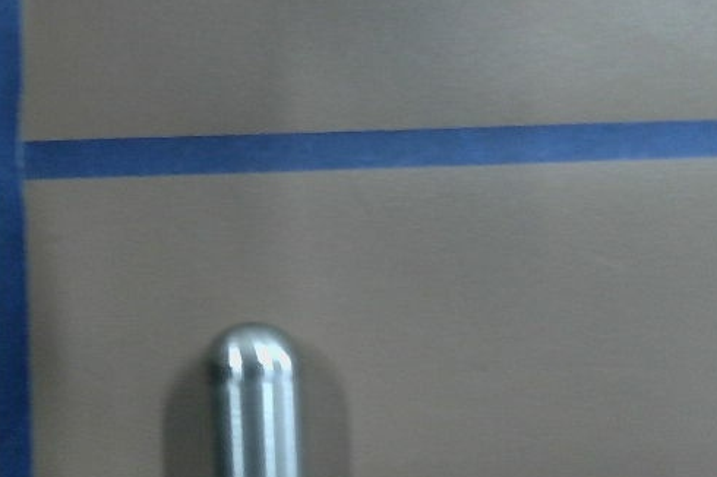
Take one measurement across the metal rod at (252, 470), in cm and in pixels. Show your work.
Physical size ≈ 2.0 cm
Endpoints: (218, 472), (300, 468)
Size in the image = √((300 - 218)² + (472 - 468)²) = 82 px
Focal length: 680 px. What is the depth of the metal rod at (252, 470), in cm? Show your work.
Depth = focal length · physical size / size in the image = 680 · 2.0 / 82 = 16.6 cm
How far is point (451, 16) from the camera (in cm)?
17.3
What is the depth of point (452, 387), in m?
0.174
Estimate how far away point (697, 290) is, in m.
0.175
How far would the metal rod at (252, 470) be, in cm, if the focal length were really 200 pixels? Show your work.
Depth = focal length · physical size / size in the image = 200 · 2.0 / 82 = 4.9 cm
